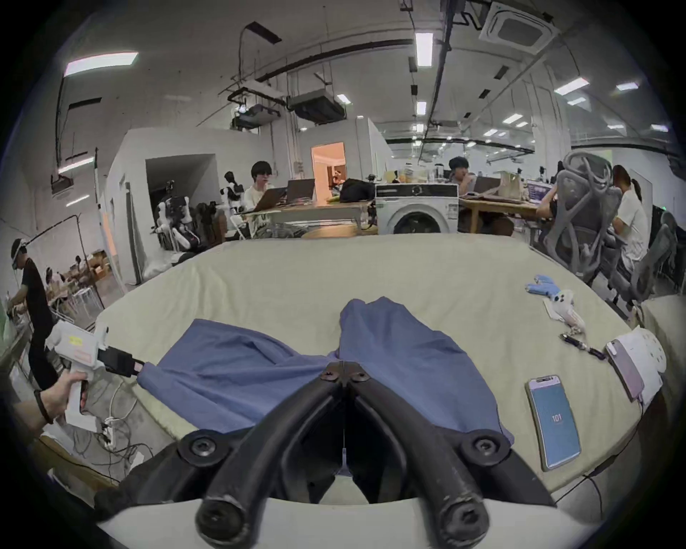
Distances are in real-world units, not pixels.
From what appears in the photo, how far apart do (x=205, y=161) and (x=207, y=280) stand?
529.9cm

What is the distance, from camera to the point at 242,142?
451.0 cm

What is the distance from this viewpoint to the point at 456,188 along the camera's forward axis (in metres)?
1.153

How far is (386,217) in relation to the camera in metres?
1.381

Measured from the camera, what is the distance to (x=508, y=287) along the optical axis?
43.7 cm

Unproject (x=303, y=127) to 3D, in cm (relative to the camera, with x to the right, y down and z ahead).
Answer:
(-123.5, -469.2, 531.8)

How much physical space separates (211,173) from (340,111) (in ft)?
13.279

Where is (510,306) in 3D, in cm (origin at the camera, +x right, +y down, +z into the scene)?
(39.2, 7.4, 36.6)

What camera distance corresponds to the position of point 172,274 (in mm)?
824

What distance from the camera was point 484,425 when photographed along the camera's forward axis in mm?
164

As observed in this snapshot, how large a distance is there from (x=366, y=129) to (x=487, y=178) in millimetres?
5298

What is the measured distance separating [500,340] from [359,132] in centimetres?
662.5

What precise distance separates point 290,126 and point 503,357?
23.062 feet

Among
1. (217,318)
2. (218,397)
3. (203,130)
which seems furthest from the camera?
(203,130)

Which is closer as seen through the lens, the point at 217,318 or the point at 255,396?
the point at 255,396

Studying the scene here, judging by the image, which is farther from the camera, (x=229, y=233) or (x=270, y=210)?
(x=229, y=233)

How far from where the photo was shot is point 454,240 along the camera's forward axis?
88.6 cm

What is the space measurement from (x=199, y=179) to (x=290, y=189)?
4.647 m

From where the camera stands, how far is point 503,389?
20.4 centimetres

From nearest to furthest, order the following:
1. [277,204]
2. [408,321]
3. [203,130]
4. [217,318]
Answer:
1. [408,321]
2. [217,318]
3. [277,204]
4. [203,130]

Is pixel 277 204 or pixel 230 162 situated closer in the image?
pixel 277 204

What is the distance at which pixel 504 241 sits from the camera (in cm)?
81.5

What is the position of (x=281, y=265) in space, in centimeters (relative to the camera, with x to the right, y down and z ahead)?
(-24.0, -3.6, 76.7)
